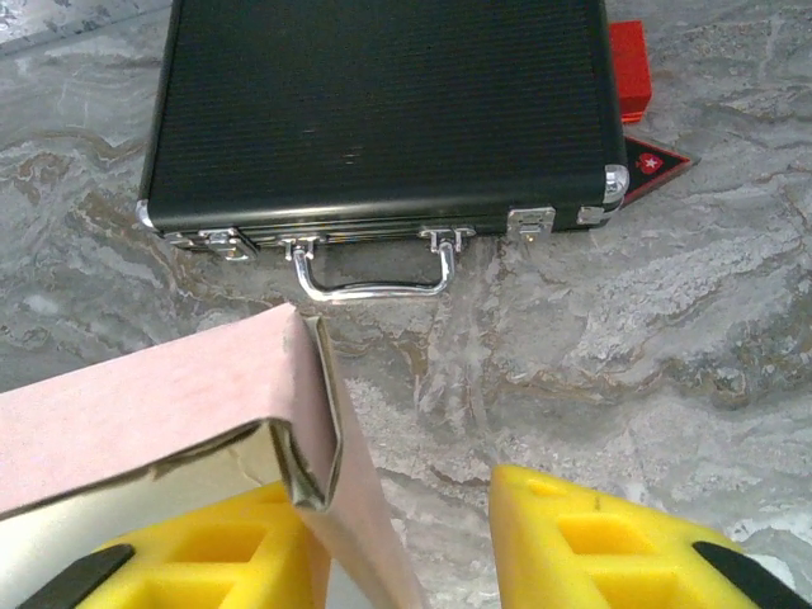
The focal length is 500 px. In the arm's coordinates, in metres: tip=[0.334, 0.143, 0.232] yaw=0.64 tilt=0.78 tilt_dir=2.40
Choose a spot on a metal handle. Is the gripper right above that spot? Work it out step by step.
Metal handle: at (300, 253)
Spot straight below the gripper: (480, 477)
Error right in the picture ≈ -0.105 m
Error up in the picture ≈ 0.140 m
Picture right, in the arm's axes = (cos(yaw), sin(yaw)) = (cos(0.64), sin(0.64)) = (0.802, 0.597)
Picture up, in the arm's axes = (-sin(yaw), cos(yaw)) = (-0.597, 0.802)
Move = error right × picture right + error up × picture up = -0.105 × (0.802, 0.597) + 0.140 × (-0.597, 0.802) = (-0.168, 0.050) m
New position = tip + move = (0.334, 0.143) + (-0.168, 0.050) = (0.166, 0.193) m
Distance to move = √((-0.168)² + 0.050²) = 0.175 m
Lined up (within 0.02 m)? 0.175 ≥ 0.02, so no
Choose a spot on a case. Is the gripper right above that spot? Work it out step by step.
Case: at (320, 123)
Spot straight below the gripper: (480, 477)
Error right in the picture ≈ -0.080 m
Error up in the picture ≈ 0.207 m
Picture right, in the arm's axes = (cos(yaw), sin(yaw)) = (cos(0.64), sin(0.64)) = (0.802, 0.597)
Picture up, in the arm's axes = (-sin(yaw), cos(yaw)) = (-0.597, 0.802)
Move = error right × picture right + error up × picture up = -0.080 × (0.802, 0.597) + 0.207 × (-0.597, 0.802) = (-0.188, 0.118) m
New position = tip + move = (0.334, 0.143) + (-0.188, 0.118) = (0.146, 0.261) m
Distance to move = √((-0.188)² + 0.118²) = 0.222 m
Lined up (within 0.02 m)? 0.222 ≥ 0.02, so no
